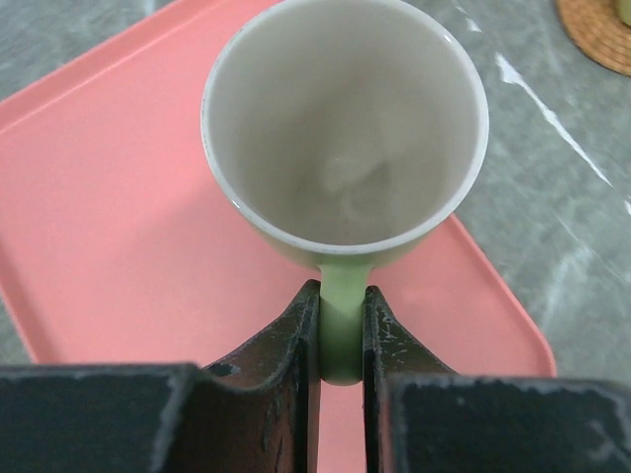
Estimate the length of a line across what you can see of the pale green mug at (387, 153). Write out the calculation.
Actual span ≈ 7.4 cm
Endpoints: (254, 226), (485, 101)
Span in the image = sqrt((485 - 254)^2 + (226 - 101)^2) = 263 px
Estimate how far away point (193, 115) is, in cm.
24.8
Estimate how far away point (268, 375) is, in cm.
7.0
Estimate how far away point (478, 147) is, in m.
0.121
